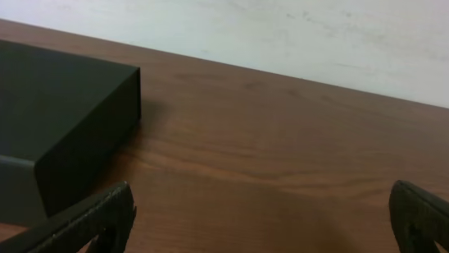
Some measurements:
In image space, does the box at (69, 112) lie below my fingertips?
No.
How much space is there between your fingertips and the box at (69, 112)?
Approximately 0.224m.
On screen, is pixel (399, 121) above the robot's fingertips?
Yes.
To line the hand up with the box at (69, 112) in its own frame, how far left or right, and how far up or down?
0.171m left, then 0.034m down.
